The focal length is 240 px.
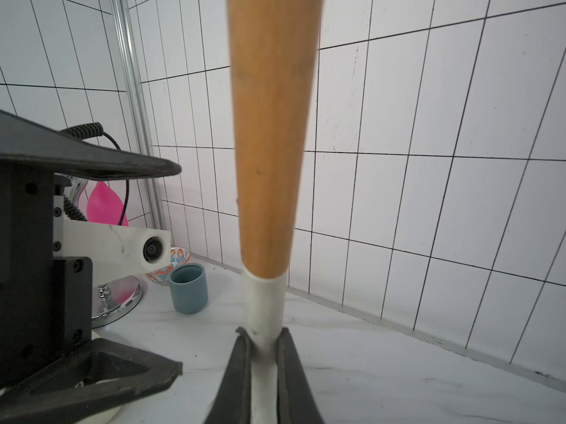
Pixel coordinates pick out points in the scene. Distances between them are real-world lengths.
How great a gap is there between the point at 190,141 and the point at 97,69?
0.928 feet

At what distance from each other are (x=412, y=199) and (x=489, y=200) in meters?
0.10

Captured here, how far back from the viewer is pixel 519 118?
33.7cm

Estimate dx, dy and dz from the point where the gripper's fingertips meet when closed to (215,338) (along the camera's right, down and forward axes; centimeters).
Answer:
(-11.7, 16.6, 33.0)

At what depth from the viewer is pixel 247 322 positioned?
0.264 ft

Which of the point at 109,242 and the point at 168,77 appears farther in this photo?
the point at 168,77

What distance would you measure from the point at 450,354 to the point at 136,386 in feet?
1.60

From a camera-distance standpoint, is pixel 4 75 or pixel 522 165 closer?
pixel 522 165

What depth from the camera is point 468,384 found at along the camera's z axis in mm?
374

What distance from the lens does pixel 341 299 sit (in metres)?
0.54

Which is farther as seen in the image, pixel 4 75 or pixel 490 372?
pixel 4 75

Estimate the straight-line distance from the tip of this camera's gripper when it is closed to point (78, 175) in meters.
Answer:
0.12

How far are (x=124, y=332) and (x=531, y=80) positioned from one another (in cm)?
71.8

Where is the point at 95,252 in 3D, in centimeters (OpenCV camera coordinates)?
(-13.3, 2.7, 15.7)

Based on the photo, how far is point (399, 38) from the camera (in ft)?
1.20

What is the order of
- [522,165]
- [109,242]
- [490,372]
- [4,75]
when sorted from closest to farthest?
[109,242] → [522,165] → [490,372] → [4,75]

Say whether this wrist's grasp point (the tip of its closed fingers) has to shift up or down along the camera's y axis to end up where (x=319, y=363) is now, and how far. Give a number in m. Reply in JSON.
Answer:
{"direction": "down", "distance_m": 0.178}

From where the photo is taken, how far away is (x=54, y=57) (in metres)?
0.48

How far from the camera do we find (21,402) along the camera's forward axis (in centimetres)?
8.9

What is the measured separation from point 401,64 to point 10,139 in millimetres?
442

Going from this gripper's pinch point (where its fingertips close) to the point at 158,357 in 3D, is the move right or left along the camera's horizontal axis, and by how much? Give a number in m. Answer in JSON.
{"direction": "left", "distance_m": 0.058}

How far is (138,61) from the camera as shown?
0.62 meters

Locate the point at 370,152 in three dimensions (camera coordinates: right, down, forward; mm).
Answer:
(149, -96, 427)

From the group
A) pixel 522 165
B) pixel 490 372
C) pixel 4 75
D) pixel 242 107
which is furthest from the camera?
pixel 4 75

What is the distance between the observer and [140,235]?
0.19 m

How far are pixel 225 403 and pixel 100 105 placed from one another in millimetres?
760

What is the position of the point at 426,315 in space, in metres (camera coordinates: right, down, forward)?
(0.260, 0.178, 0.463)
